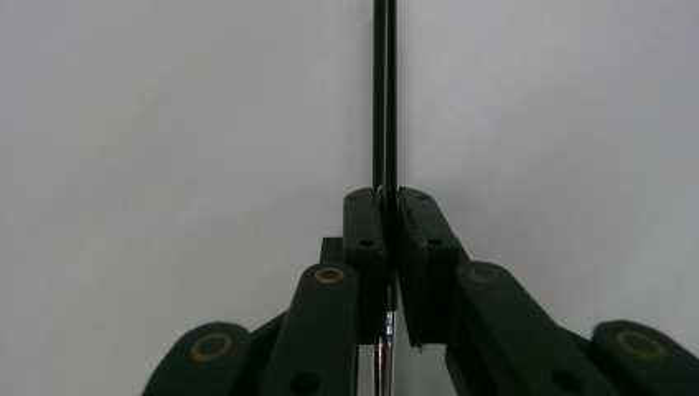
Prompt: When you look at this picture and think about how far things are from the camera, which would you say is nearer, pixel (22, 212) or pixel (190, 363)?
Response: pixel (190, 363)

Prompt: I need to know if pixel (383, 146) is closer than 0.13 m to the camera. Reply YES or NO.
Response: YES.

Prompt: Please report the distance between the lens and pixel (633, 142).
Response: I'd estimate 0.114 m.

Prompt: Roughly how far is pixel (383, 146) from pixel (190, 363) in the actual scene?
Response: I get 0.074 m.

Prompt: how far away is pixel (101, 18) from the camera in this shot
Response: 0.129 m from the camera.

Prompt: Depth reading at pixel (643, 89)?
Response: Roughly 0.116 m.

